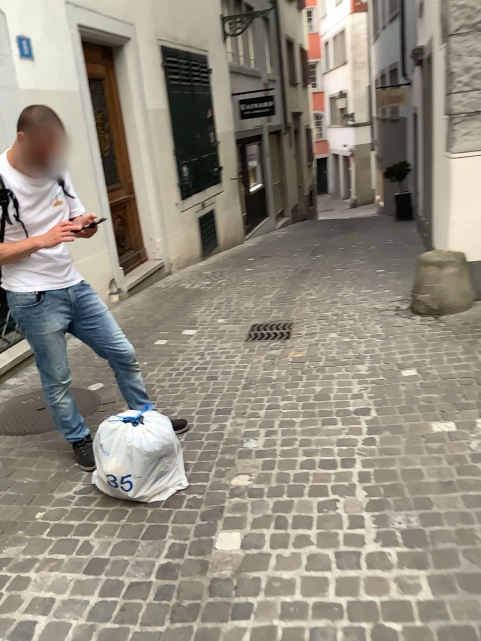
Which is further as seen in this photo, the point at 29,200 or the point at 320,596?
the point at 29,200

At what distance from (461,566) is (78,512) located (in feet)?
5.19

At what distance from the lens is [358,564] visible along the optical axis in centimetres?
203

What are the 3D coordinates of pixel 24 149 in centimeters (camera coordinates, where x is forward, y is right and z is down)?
(238, -89, -71)

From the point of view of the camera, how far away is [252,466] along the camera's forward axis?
9.07 ft

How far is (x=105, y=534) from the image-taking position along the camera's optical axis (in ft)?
7.79

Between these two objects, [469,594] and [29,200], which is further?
[29,200]

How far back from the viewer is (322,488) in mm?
2510

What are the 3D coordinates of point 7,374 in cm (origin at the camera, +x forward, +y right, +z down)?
(427, -173, 40)

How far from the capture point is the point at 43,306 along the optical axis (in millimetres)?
2621

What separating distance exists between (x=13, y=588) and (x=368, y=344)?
9.27ft

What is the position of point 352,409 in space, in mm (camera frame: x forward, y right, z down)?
(3195, 623, 495)

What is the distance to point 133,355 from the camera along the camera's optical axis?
2.97m

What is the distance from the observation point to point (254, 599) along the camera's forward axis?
6.35ft

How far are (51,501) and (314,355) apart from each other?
6.93ft

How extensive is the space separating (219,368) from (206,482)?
4.79 feet

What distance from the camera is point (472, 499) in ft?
7.49

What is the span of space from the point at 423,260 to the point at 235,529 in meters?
3.03

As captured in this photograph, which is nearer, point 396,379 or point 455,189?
point 396,379

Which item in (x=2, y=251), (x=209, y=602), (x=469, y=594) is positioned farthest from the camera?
(x=2, y=251)

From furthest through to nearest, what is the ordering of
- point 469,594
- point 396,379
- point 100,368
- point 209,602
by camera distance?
point 100,368 > point 396,379 > point 209,602 > point 469,594

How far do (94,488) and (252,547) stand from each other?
89 cm

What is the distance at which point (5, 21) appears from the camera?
445 cm
